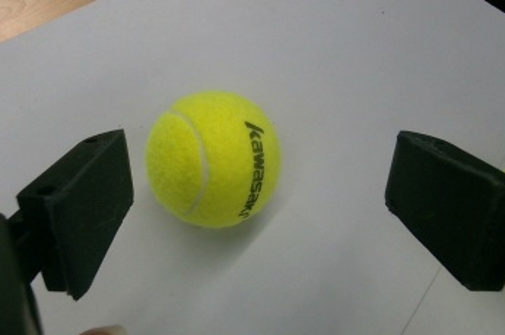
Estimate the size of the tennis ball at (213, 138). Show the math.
Physical size ≈ 6.2 cm
Edge pixels: (213, 91), (213, 226)
Size in pixels = 226 - 91 = 135 px
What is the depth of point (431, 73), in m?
0.26
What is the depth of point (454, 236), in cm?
7.6
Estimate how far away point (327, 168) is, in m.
0.20
